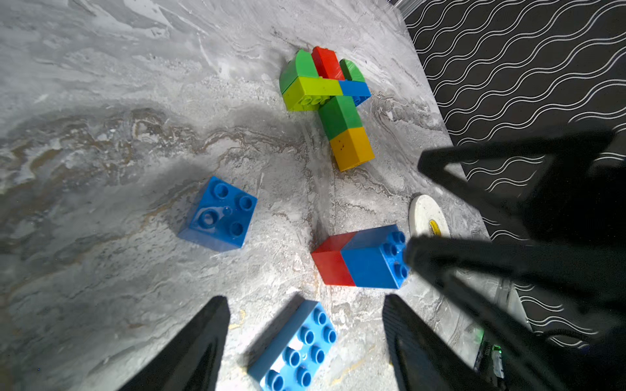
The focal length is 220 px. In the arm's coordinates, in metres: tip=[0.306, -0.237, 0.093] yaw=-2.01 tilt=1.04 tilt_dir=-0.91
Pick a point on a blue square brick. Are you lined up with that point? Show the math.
Blue square brick: at (218, 220)
Going straight down, the gripper lands at: (237, 300)
Error right in the picture ≈ -0.032 m
Error up in the picture ≈ 0.041 m
Picture right, in the arm's axes = (cos(yaw), sin(yaw)) = (cos(-2.01), sin(-2.01)) = (-0.425, -0.905)
Picture up, in the arm's axes = (-sin(yaw), cos(yaw)) = (0.905, -0.425)
Move = error right × picture right + error up × picture up = -0.032 × (-0.425, -0.905) + 0.041 × (0.905, -0.425) = (0.051, 0.012) m
New position = tip + move = (0.306, -0.237) + (0.051, 0.012) = (0.357, -0.225) m
Length of the move = √(0.051² + 0.012²) = 0.052 m
Lined up (within 0.02 m)? 0.052 ≥ 0.02, so no
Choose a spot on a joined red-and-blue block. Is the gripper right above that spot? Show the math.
Joined red-and-blue block: at (357, 258)
Going straight down, the gripper lands at: (237, 300)
Error right in the picture ≈ 0.071 m
Error up in the picture ≈ 0.027 m
Picture right, in the arm's axes = (cos(yaw), sin(yaw)) = (cos(-2.01), sin(-2.01)) = (-0.425, -0.905)
Picture up, in the arm's axes = (-sin(yaw), cos(yaw)) = (0.905, -0.425)
Move = error right × picture right + error up × picture up = 0.071 × (-0.425, -0.905) + 0.027 × (0.905, -0.425) = (-0.006, -0.076) m
New position = tip + move = (0.306, -0.237) + (-0.006, -0.076) = (0.300, -0.313) m
Length of the move = √((-0.006)² + (-0.076)²) = 0.076 m
Lined up (within 0.02 m)? 0.076 ≥ 0.02, so no
